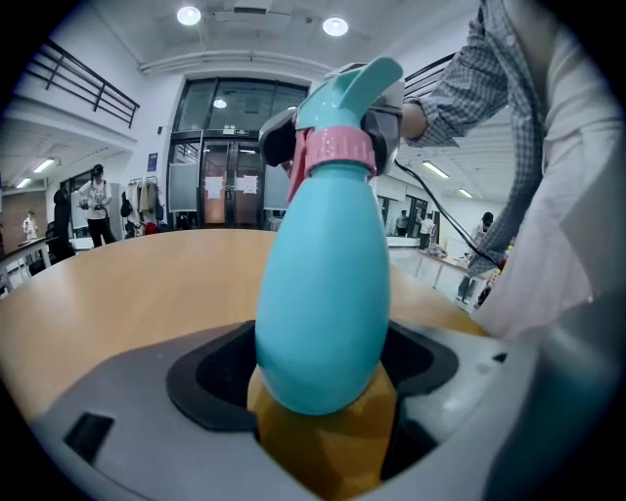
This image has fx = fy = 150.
depth of pixel x=411, y=293 -> 23.0 cm
depth of pixel x=408, y=291 -> 23.6 cm
depth of pixel x=406, y=314 -> 17.3 cm
depth of pixel x=413, y=283 -> 26.7 cm
depth of pixel x=253, y=310 -> 15.5 cm
Let me check the distance from pixel x=413, y=283 to pixel x=411, y=293. -> 4.9 cm
how far apart pixel x=253, y=310 and pixel x=408, y=291 -> 25.1 cm
